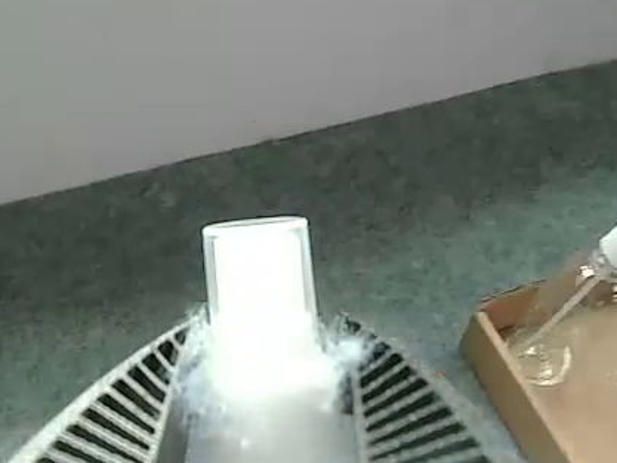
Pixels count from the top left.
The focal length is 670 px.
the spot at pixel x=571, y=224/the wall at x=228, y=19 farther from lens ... The spot at pixel x=571, y=224
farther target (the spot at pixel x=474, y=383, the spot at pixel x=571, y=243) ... The spot at pixel x=571, y=243
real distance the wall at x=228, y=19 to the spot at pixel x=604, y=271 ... 24.5 centimetres
